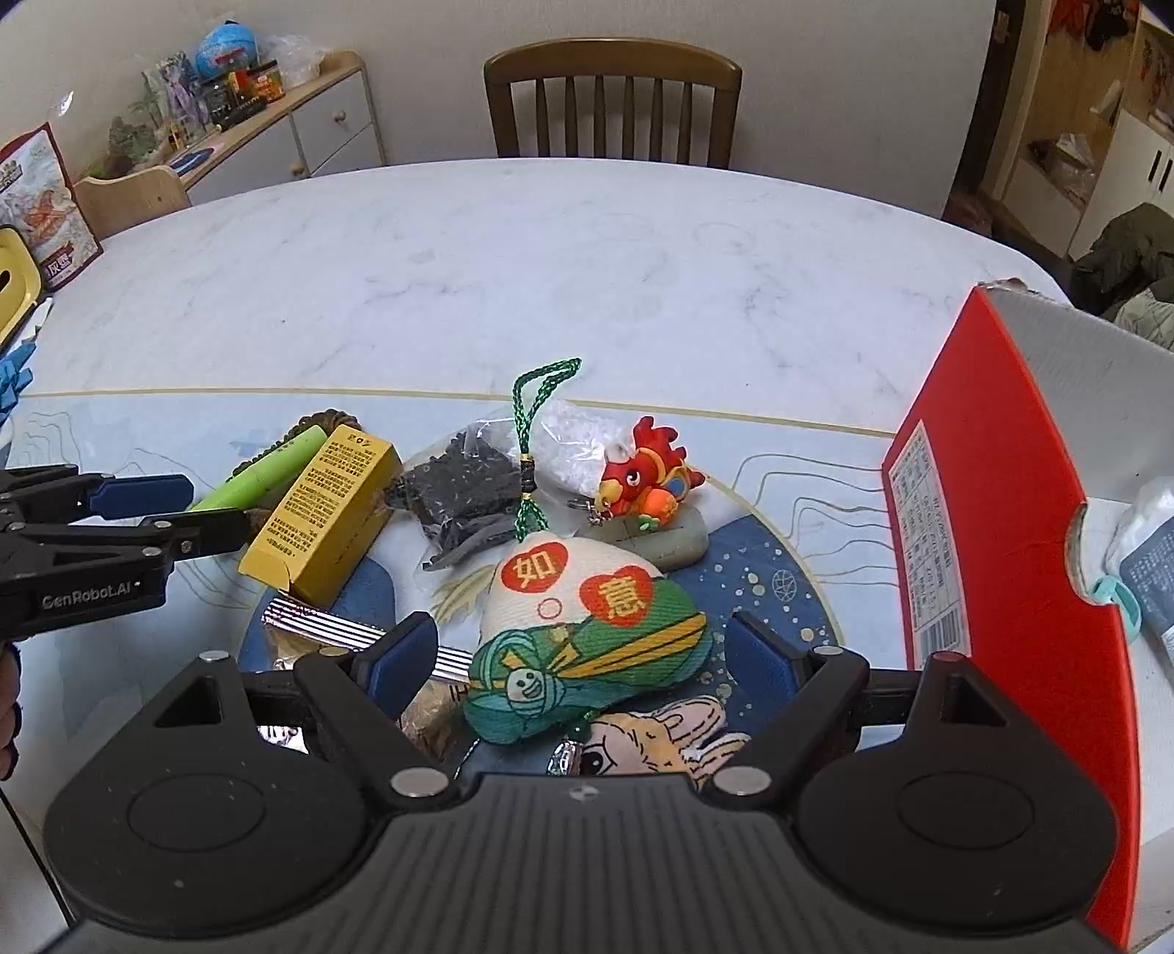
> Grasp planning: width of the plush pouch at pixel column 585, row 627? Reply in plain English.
Something like 6.6 cm.
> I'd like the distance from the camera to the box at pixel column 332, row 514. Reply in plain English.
About 19.4 cm from the camera.
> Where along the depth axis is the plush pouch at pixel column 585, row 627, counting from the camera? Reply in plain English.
Looks like 15.5 cm.
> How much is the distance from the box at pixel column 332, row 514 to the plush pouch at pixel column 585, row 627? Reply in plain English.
Straight line: 10.8 cm.
